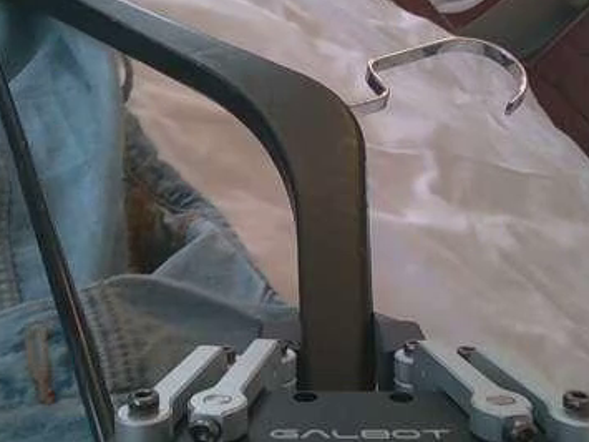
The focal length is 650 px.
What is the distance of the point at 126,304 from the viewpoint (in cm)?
24.6

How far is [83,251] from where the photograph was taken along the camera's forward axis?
33.0 cm

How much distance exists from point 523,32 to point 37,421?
3.25 meters

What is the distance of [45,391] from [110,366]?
22 mm

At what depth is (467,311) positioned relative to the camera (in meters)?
0.59

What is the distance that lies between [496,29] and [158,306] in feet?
10.06

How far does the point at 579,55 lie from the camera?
111.43 inches

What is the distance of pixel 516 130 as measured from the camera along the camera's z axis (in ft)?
3.78

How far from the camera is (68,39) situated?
1.339 ft

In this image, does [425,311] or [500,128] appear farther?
[500,128]

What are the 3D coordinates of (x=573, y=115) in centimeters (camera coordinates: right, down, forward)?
(124.2, -47.1, 284.5)

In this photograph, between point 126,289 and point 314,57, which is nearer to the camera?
point 126,289

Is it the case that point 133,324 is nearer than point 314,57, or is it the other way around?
point 133,324

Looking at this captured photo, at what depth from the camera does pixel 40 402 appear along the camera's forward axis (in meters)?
0.21

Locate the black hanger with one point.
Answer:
(281,130)

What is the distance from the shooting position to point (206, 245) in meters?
0.37

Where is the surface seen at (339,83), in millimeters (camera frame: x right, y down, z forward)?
(53, -162, 757)

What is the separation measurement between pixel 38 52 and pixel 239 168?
0.588 feet
